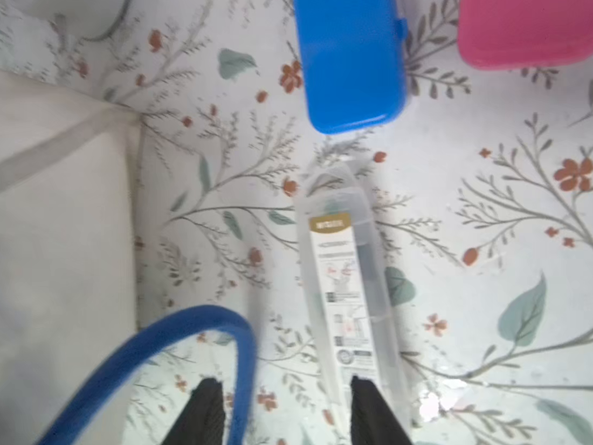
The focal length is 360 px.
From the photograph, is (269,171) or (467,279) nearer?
(467,279)

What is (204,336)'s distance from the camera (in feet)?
0.940

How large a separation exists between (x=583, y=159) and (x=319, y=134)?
0.120 m

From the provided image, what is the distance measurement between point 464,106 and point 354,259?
0.085 m

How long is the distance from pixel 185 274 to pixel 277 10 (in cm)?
19.1

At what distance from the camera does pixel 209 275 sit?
0.272 m

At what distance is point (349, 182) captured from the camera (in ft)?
0.641

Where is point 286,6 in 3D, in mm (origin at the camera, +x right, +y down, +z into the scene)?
(-6, -117, 203)

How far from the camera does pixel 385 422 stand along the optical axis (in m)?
0.080

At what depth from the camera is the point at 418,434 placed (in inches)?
8.02

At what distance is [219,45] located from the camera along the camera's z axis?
0.763 ft

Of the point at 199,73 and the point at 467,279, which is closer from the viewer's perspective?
the point at 467,279

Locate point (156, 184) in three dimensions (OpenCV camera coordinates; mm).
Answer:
(-115, -29, 290)

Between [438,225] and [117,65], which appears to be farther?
[117,65]

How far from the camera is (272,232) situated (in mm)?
235

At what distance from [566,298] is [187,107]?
0.243 m

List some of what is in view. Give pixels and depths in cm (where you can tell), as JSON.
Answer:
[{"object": "blue pencil case", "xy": [349, 3], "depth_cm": 17.0}, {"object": "white label", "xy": [344, 283], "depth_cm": 19.2}, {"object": "blue handle strap", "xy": [210, 321]}]

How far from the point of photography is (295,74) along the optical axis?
207 mm
